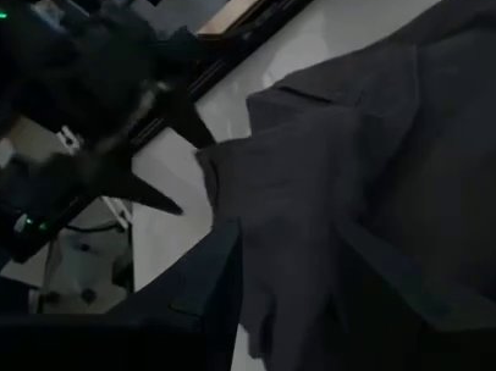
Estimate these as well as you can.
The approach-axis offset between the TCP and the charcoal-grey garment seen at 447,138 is 16cm.
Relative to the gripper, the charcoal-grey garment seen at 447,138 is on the right.
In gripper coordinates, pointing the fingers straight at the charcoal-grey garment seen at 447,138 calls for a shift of 13cm right and 2cm down.
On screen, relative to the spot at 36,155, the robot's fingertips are lower.
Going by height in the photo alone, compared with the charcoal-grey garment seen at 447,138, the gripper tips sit lower.
